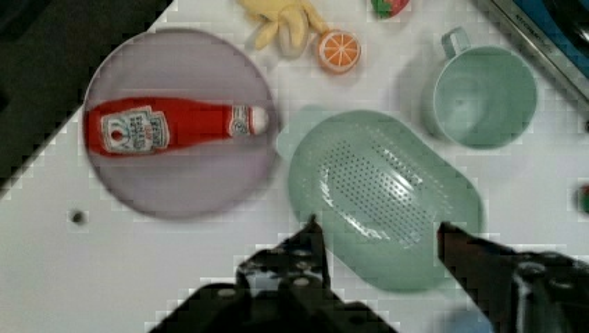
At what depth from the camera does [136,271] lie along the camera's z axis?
57.6 cm

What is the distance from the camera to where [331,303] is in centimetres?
9.7

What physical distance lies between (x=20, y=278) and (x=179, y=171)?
25.7 cm

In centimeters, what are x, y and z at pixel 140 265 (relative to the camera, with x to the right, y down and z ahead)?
(-21.5, 13.9, 57.6)

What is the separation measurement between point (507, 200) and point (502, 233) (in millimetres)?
46

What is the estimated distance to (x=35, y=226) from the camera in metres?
0.576

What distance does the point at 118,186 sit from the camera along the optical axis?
0.563 metres

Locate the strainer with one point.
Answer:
[385,204]

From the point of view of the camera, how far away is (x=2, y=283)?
1.874 ft

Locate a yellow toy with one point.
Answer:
(285, 21)

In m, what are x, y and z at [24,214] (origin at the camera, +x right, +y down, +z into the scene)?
(-0.371, 0.070, 0.576)

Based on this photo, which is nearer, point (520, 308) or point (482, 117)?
point (520, 308)

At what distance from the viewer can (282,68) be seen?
23.03 inches

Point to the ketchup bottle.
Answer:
(170, 125)

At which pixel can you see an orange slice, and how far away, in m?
(338,50), 0.562 m

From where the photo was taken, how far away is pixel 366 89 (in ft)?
1.924

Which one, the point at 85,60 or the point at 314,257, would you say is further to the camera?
the point at 85,60

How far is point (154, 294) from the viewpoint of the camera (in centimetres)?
57.6

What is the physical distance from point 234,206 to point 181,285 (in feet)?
0.417

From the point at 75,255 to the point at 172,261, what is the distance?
130 mm

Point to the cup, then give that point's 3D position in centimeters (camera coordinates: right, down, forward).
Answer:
(482, 95), at (23.6, -8.7, 55.9)

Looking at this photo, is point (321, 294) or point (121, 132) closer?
point (321, 294)
